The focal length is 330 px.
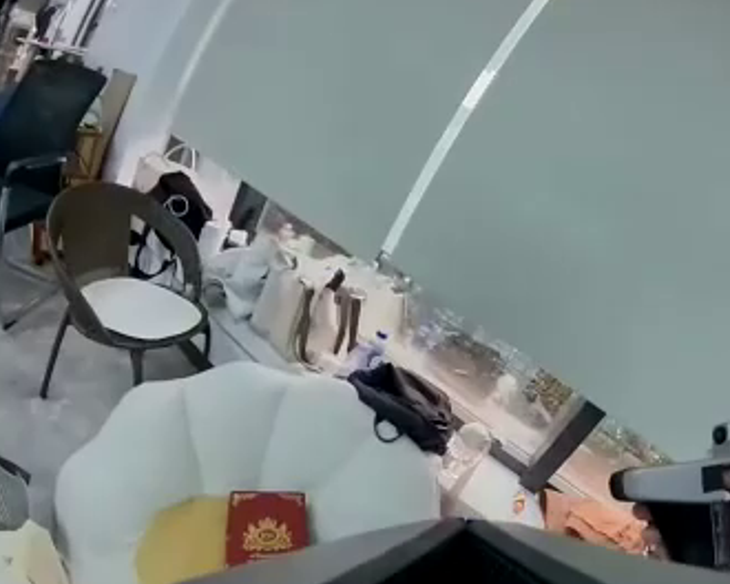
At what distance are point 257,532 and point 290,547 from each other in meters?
0.08

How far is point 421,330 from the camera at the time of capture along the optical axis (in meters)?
1.53

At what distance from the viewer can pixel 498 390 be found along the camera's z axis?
1354mm

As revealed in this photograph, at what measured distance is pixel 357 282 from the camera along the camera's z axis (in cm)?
131.6

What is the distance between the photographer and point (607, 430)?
1.01 m

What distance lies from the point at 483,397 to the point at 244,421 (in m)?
1.03

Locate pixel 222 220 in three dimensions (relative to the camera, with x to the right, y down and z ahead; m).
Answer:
(-0.648, -0.332, 1.570)

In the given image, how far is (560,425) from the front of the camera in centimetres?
87.4

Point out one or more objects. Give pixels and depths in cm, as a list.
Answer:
- book (270, 529): 63.3 cm

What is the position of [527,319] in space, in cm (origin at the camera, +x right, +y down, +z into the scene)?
(45.7, 6.8, 87.2)

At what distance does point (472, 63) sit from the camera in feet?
3.20

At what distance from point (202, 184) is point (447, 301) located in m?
1.61

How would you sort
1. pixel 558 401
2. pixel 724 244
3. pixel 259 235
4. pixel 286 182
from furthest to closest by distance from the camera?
pixel 259 235 > pixel 286 182 > pixel 558 401 > pixel 724 244

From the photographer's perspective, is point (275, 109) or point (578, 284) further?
point (275, 109)

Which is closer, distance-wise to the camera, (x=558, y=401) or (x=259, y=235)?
(x=558, y=401)

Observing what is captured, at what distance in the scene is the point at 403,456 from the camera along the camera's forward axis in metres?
0.70

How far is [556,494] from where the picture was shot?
0.82 meters

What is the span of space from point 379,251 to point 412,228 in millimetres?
137
